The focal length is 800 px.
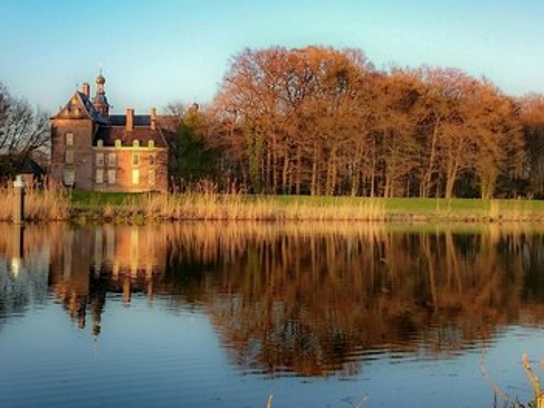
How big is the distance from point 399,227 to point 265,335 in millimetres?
24497

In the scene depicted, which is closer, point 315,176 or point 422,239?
point 422,239

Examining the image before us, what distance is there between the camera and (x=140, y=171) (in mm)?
66633

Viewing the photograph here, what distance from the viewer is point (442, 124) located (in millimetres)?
45757

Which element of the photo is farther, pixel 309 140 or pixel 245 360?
pixel 309 140

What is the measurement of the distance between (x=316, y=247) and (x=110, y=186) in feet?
156

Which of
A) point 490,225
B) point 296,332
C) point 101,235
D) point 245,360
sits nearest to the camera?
point 245,360

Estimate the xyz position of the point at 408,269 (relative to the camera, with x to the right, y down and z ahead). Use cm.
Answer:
(285, 136, 1686)

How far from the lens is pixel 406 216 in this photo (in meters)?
38.5

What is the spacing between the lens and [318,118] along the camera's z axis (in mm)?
42972

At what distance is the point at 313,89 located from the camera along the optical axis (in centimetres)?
4375

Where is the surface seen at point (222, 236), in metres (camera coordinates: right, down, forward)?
(-1.49, 0.98, 24.09)

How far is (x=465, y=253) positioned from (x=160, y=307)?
12208 mm

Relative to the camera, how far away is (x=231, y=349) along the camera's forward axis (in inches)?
335

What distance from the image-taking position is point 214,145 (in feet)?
146

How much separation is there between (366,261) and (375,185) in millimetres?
36326

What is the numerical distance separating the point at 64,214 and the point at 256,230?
268 inches

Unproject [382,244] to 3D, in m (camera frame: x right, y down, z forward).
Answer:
(3.18, 1.16, 23.29)

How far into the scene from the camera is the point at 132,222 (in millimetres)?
28926

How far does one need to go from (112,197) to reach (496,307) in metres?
28.0

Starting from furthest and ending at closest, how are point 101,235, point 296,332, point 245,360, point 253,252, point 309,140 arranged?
point 309,140, point 101,235, point 253,252, point 296,332, point 245,360

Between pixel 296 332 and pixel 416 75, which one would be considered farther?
pixel 416 75

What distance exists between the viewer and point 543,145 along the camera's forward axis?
180 ft
